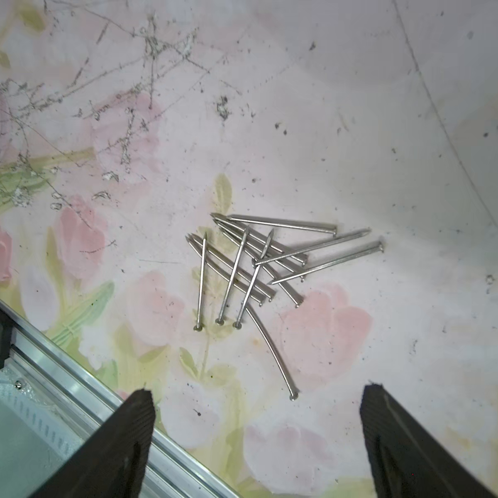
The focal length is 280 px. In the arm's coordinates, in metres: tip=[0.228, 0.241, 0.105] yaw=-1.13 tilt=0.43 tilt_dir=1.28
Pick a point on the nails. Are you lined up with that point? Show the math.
Nails: pixel (259, 262)
Spot straight below the gripper: (304, 297)
Gap right in the image ≈ -0.031 m
Gap up in the image ≈ 0.020 m
Image right, in the arm's axes = (cos(yaw), sin(yaw)) = (cos(-1.13), sin(-1.13)) = (0.427, -0.904)
Image up, in the arm's axes = (-sin(yaw), cos(yaw)) = (0.904, 0.427)
Move = gap right × image right + gap up × image up = -0.031 × (0.427, -0.904) + 0.020 × (0.904, 0.427) = (0.005, 0.037) m
Goal = tip + move = (0.228, 0.241) + (0.005, 0.037) = (0.233, 0.278) m
Length of the move = √(0.005² + 0.037²) = 0.037 m
Lined up (within 0.02 m)? 0.037 ≥ 0.02, so no
